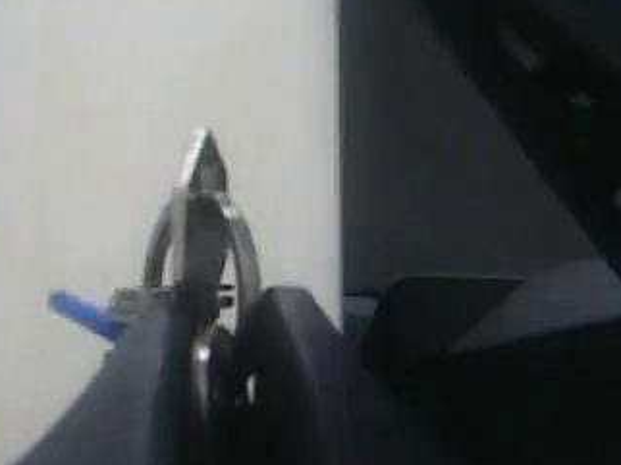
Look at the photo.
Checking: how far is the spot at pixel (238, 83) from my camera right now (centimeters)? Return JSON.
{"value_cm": 27.2}

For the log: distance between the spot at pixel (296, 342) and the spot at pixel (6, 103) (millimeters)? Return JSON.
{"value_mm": 194}

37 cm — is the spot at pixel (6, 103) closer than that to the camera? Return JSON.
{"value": true}

